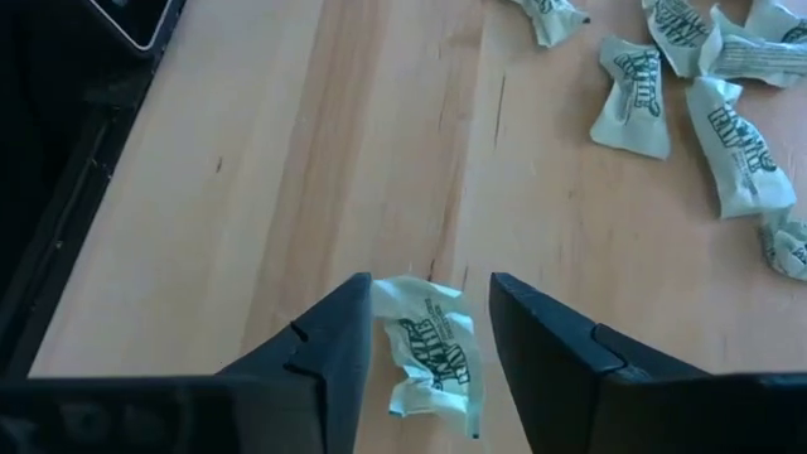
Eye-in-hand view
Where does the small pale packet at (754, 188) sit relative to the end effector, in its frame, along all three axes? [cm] 12.1 to the right, then 1.5 up, then 5.1 forward
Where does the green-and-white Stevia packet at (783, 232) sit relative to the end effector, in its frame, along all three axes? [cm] 12.8 to the right, then 0.1 up, then 4.2 forward
